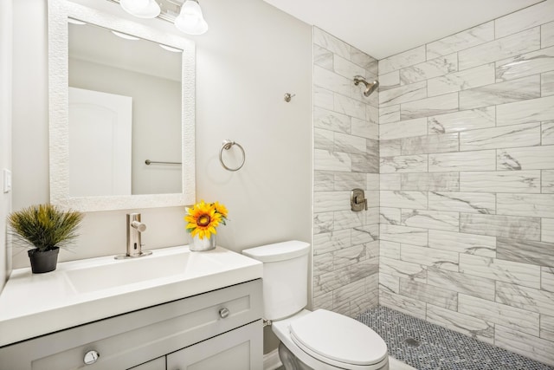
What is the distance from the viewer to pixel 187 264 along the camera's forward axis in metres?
1.37

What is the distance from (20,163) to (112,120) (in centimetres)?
38

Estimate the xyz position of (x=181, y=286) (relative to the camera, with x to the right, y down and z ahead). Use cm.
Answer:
(-33, 35, 101)

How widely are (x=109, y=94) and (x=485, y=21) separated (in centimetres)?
258

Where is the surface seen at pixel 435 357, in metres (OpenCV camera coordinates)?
(1.09, 1.18, 1.99)

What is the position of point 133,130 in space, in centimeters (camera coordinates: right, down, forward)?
(-69, -26, 141)

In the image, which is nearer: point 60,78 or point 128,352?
point 128,352

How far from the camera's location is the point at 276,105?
1.98m

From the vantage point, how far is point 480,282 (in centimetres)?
217

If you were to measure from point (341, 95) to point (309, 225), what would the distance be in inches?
44.0

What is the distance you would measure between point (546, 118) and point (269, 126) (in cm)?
182

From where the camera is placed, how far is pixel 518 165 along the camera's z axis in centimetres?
201

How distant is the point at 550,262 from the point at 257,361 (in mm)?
1985

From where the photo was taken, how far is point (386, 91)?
277 cm

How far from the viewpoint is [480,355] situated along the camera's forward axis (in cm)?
201

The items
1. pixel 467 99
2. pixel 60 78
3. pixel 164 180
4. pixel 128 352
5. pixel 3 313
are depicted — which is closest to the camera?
pixel 3 313

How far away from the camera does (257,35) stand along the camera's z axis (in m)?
1.87

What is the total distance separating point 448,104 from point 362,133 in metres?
0.70

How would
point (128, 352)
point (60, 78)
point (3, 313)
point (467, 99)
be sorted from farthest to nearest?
point (467, 99) → point (60, 78) → point (128, 352) → point (3, 313)

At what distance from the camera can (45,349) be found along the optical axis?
779 millimetres

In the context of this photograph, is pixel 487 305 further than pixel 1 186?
Yes

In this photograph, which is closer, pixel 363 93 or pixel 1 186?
pixel 1 186

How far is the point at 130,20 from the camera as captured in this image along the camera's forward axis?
1.37m
